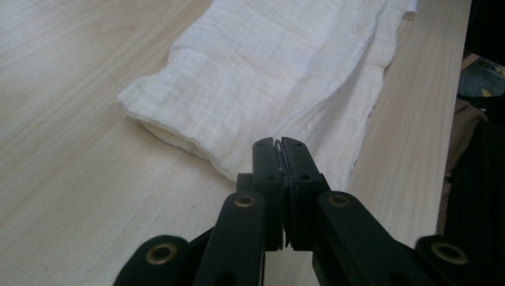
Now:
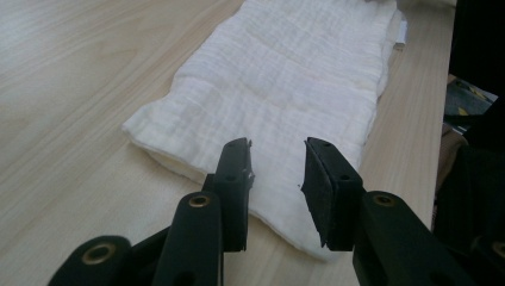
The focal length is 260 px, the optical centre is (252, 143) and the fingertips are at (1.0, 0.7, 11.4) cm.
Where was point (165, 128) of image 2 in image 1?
[157, 98]
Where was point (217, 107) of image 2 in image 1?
[211, 79]
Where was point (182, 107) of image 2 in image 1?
[175, 78]
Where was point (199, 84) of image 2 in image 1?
[193, 55]
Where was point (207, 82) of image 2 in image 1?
[202, 54]
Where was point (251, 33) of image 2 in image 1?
[250, 5]
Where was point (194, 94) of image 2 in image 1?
[188, 65]
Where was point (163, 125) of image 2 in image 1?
[156, 96]
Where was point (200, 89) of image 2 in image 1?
[194, 61]
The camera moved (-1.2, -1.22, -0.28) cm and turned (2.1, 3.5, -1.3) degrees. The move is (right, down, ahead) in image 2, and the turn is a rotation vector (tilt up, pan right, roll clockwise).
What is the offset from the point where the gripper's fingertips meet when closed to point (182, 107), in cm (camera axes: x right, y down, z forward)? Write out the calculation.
Match in image 1: (175, 78)
Lens distortion: small
Corrected for the turn = (175, 78) rotated by (-2.1, -3.5, 1.3) degrees = (160, 85)
Parallax in x = 160 - 182 = -22 px
Pixels from centre = 160 - 252 = -92 px
Depth = (focal length * move right - pixels from centre * move ahead) / parallax = (260 * (-1.2) - (-92) * (-0.28)) / (-22) = (-312 - 25.76) / (-22) = -337.76 / (-22) = 15.4 cm
Right of the camera = (x - centre x) * depth / focal length = (182 - 252) * 15.4 / 260 = -4.1 cm
Down from the camera = (y - centre y) * depth / focal length = (107 - 143) * 15.4 / 260 = -2.1 cm
Offset = (right, down, depth) - fingertips = (-4.1, -2.1, 15.4) - (1.0, 0.7, 11.4) = (-5.1, -2.8, 4.0) cm
Would closing now pinch that exact spot? no
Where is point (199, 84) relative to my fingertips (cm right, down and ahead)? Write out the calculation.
Match in image 1: (193, 55)
Lens distortion: small
Corrected for the turn = (193, 55) rotated by (-2.1, -3.5, 1.3) degrees = (179, 63)
Parallax in y = 63 - 84 = -21 px
Pixels from centre = 63 - 143 = -80 px
Depth = (focal length * move down - pixels from centre * move ahead) / parallax = (260 * (-1.22) - (-80) * (-0.28)) / (-21) = (-317.2 - 22.4) / (-21) = -339.6 / (-21) = 16.2 cm
Right of the camera = (x - centre x) * depth / focal length = (199 - 252) * 16.2 / 260 = -3.3 cm
Down from the camera = (y - centre y) * depth / focal length = (84 - 143) * 16.2 / 260 = -3.7 cm
Offset = (right, down, depth) - fingertips = (-3.3, -3.7, 16.2) - (1.0, 0.7, 11.4) = (-4.3, -4.4, 4.8) cm
Would closing now pinch that exact spot? no
